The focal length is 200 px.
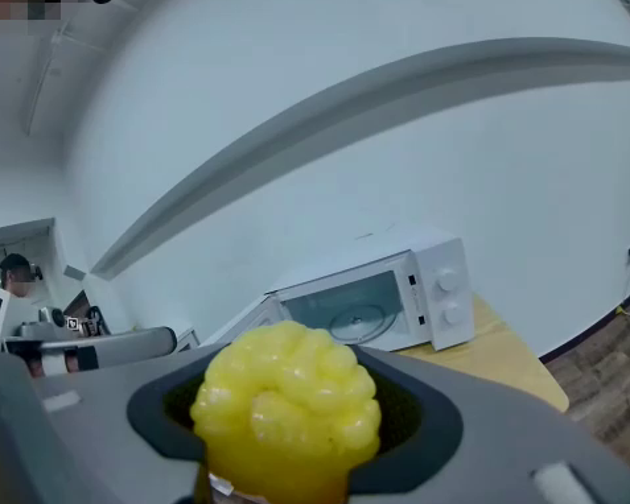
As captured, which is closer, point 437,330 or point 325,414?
point 325,414

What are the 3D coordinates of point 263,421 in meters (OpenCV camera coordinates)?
(-0.019, 0.067, 0.063)

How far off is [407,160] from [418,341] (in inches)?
23.70

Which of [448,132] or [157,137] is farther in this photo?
[157,137]

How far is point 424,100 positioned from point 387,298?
0.737 meters

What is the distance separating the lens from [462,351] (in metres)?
0.370

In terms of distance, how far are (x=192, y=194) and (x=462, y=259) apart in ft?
3.760

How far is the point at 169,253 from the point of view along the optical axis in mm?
1059

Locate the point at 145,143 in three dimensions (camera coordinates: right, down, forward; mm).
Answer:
(-864, -575, 746)

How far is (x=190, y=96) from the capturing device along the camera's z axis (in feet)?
2.097

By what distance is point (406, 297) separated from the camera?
420 millimetres

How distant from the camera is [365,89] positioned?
0.607 m

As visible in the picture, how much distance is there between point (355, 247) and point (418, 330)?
1.036 ft

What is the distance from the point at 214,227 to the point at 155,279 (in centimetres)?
73.9

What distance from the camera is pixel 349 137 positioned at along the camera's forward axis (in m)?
0.701

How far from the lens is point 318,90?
53.9 cm

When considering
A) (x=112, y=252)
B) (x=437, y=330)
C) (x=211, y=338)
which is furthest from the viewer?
(x=112, y=252)

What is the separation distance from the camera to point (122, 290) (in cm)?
135.9

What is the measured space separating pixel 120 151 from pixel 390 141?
57.93 inches

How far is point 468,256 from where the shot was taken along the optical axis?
26.97 inches

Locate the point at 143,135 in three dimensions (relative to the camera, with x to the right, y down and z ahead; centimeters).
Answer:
(-89.4, -62.9, 74.1)

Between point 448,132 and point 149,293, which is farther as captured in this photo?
point 149,293

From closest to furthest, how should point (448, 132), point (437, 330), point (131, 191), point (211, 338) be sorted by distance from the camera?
point (211, 338), point (437, 330), point (448, 132), point (131, 191)
